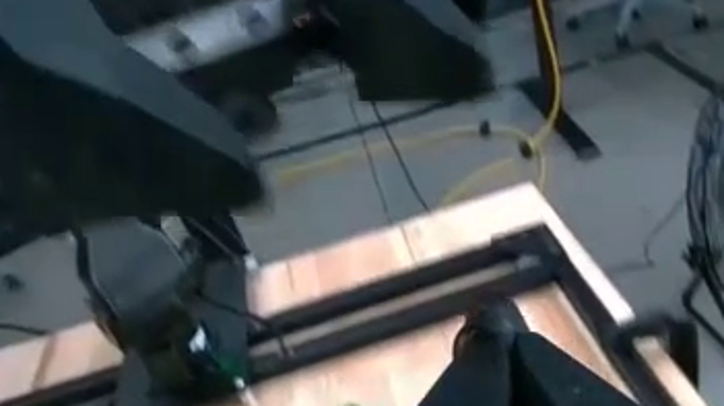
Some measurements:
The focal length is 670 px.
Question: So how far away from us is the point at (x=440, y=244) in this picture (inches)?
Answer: ~29.1 inches.

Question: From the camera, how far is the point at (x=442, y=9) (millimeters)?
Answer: ~146 millimeters.

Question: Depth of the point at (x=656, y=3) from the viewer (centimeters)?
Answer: ~334.3 centimeters.

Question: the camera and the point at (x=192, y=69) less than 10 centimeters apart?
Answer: Nope.

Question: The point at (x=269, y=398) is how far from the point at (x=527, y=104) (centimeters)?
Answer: ~249.8 centimeters.

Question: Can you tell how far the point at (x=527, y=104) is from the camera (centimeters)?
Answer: ~289.9 centimeters.

